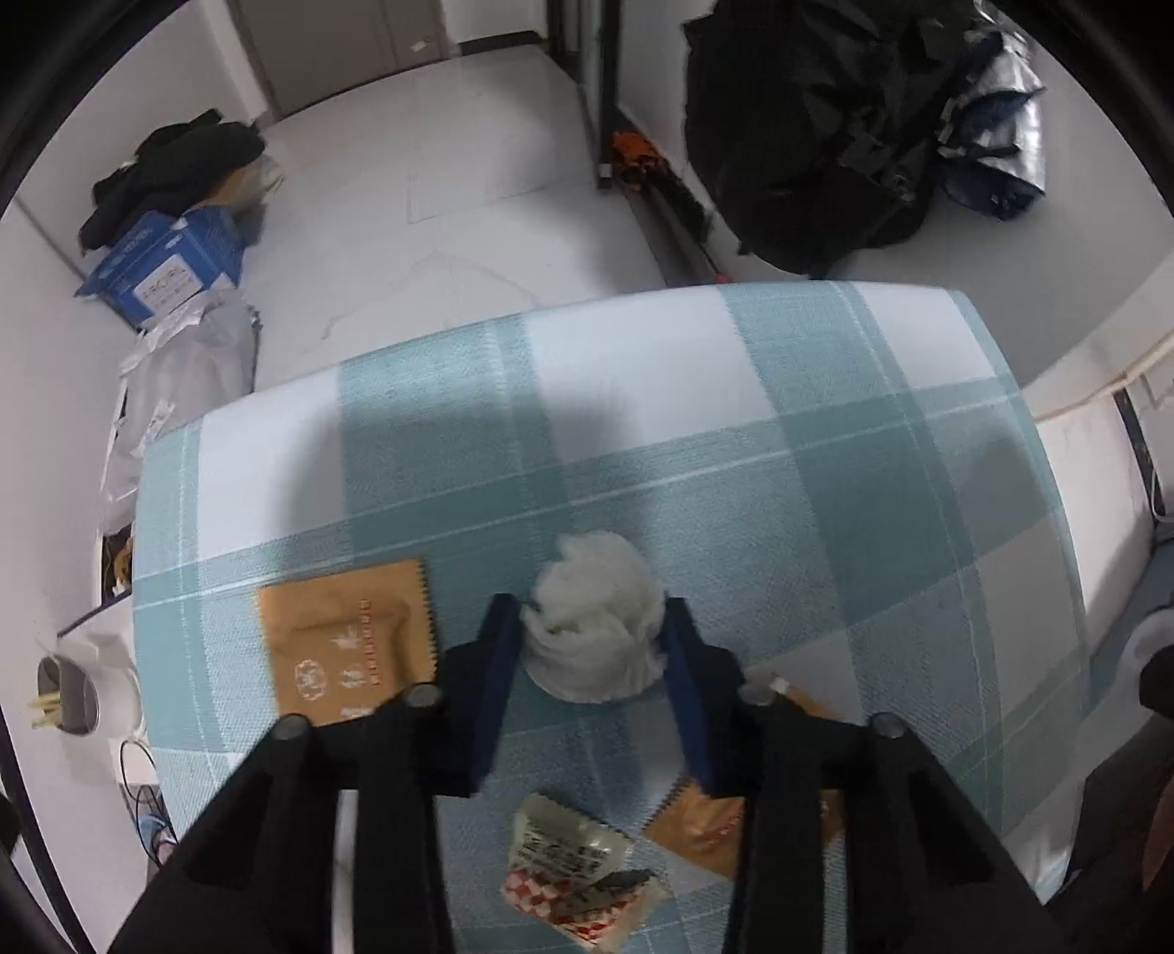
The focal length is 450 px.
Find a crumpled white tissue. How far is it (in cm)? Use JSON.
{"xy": [595, 624], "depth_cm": 10.3}
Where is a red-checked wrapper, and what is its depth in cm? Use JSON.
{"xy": [580, 881], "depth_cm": 9.4}
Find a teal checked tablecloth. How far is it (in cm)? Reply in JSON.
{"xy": [844, 470], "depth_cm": 13.8}
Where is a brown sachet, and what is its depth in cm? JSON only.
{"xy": [345, 646], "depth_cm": 11.9}
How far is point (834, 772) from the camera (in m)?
0.061
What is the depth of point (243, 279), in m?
0.737
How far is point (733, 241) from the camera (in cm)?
61.4
